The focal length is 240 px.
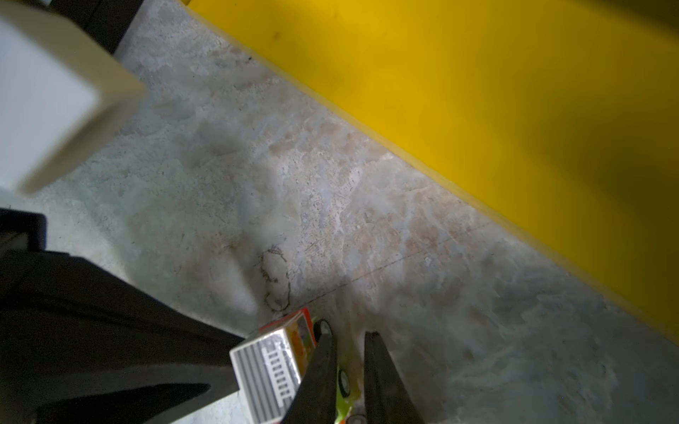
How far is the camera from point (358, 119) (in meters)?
0.131

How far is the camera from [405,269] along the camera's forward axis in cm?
12.1

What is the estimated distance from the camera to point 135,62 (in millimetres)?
177

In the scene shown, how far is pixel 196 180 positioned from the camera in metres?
0.152

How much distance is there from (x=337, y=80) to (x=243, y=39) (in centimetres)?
7.3

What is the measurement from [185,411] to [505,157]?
177mm

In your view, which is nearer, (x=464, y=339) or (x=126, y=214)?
(x=464, y=339)

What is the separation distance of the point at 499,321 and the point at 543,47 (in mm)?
124

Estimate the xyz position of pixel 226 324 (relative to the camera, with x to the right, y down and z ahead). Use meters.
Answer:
(-0.067, 0.061, 0.135)

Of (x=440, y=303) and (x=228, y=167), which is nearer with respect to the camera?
(x=440, y=303)

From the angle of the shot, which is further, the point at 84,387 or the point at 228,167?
the point at 228,167

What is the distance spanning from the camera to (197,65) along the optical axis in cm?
16.5

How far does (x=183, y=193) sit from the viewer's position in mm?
152

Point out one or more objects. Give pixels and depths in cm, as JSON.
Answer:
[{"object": "lime-green vehicle", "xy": [345, 400], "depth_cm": 11.2}]

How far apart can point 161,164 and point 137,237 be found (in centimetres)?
4.7

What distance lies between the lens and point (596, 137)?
0.107m

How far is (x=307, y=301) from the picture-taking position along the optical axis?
12.8 cm

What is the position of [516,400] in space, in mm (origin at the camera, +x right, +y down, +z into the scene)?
(76, 79, 105)
